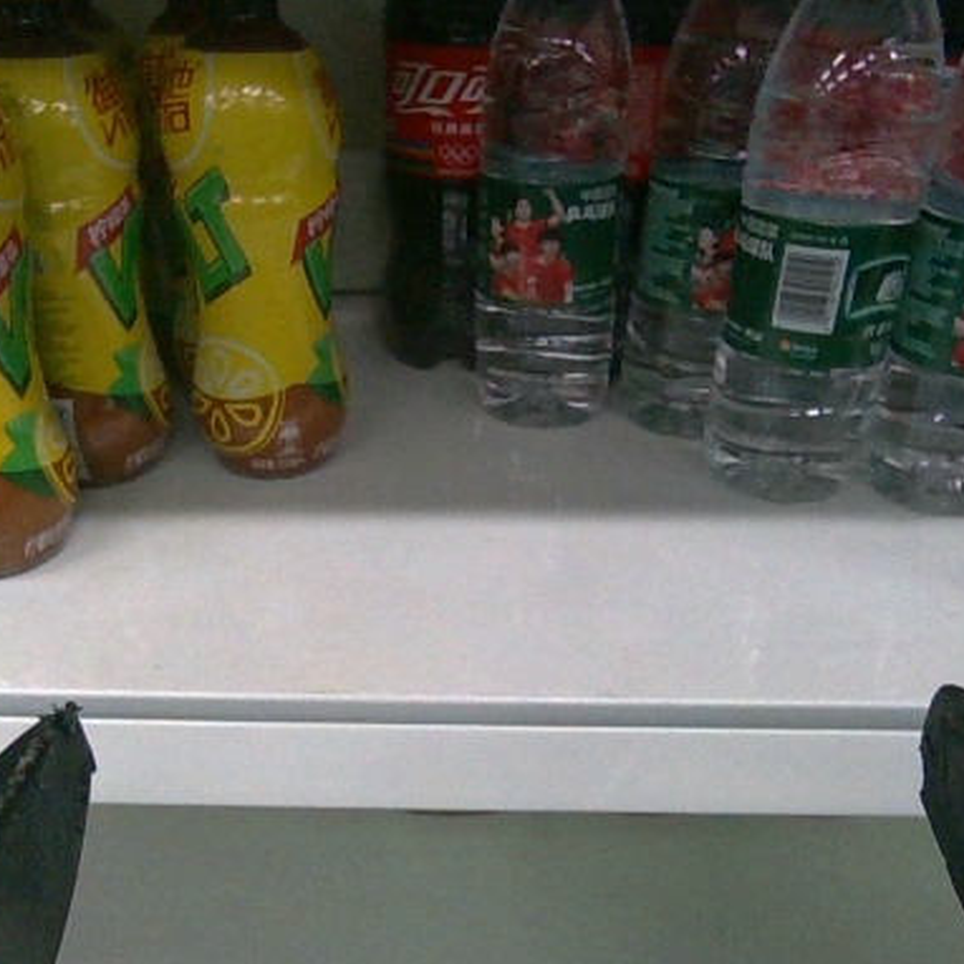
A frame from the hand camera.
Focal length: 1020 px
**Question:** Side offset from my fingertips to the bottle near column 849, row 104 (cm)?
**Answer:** 14.6 centimetres right.

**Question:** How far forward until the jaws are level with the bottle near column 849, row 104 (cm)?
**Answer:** I'd say 29.6 centimetres.

